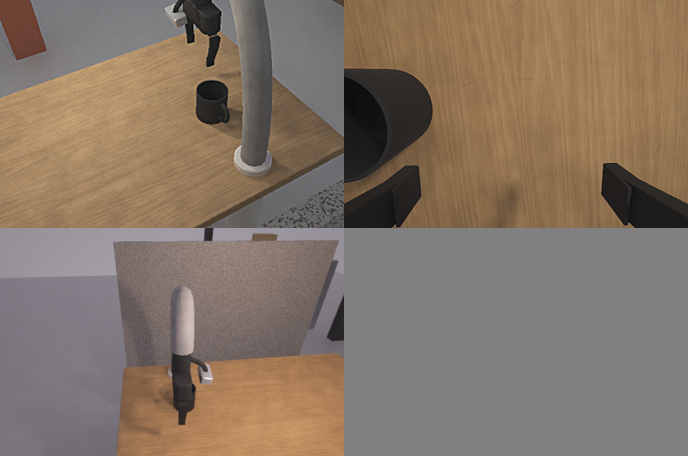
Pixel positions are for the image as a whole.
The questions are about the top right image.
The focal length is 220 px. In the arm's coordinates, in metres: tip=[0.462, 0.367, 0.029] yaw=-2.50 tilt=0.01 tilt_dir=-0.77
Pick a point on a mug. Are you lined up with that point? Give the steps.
Mug: pixel (348, 120)
Where the gripper would land: (510, 131)
Gap right in the image ≈ -0.163 m
Gap up in the image ≈ 0.018 m
Image right, in the arm's axes = (cos(yaw), sin(yaw)) = (cos(-2.50), sin(-2.50)) = (-0.801, -0.598)
Image up, in the arm's axes = (-sin(yaw), cos(yaw)) = (0.598, -0.801)
Move = gap right · image right + gap up · image up = -0.163 · (-0.801, -0.598) + 0.018 · (0.598, -0.801) = (0.141, 0.083) m
New position = tip + move = (0.462, 0.367) + (0.141, 0.083) = (0.603, 0.450) m
Length of the move = √(0.141² + 0.083²) = 0.164 m
Lined up (within 0.02 m)? 0.164 ≥ 0.02, so no
